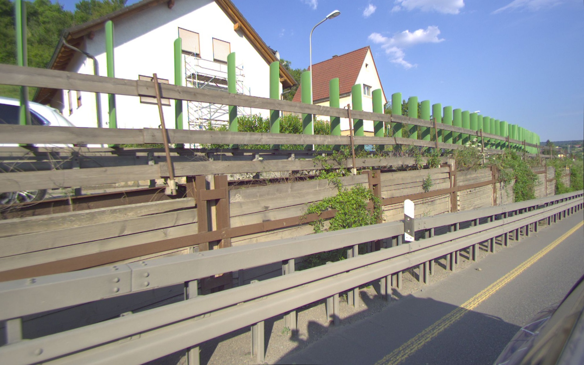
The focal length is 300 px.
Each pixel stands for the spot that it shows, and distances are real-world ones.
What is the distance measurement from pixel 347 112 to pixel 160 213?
3.39 metres

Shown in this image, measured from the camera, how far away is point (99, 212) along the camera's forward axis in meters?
2.57

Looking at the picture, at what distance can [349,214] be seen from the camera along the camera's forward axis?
14.4 ft

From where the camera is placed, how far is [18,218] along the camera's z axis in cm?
225

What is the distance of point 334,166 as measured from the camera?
4.80 meters

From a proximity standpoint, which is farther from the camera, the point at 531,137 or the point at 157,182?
the point at 531,137

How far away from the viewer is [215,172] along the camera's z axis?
346 cm

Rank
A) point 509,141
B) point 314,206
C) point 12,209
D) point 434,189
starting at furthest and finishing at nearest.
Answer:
point 509,141 → point 434,189 → point 314,206 → point 12,209

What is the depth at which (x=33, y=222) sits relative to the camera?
2272 mm

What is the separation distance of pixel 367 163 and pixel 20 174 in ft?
14.9

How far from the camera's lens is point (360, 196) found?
15.1 feet

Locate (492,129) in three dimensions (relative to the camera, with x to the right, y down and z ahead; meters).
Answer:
(7.32, -1.71, 10.80)

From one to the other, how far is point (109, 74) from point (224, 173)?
1.40 m

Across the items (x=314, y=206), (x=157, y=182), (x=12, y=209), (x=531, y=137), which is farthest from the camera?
(x=531, y=137)

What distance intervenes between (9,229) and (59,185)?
1.53 ft

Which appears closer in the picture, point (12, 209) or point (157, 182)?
point (12, 209)

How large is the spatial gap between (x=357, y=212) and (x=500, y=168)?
722cm

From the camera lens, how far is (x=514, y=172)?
32.3ft

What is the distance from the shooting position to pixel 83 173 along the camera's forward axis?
2640mm

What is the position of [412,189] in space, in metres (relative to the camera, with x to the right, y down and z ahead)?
(2.42, 0.20, 5.88)

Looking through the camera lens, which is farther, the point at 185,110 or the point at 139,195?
the point at 185,110

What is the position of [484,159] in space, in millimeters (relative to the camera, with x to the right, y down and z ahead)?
(5751, -548, 8854)

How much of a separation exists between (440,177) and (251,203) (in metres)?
4.90
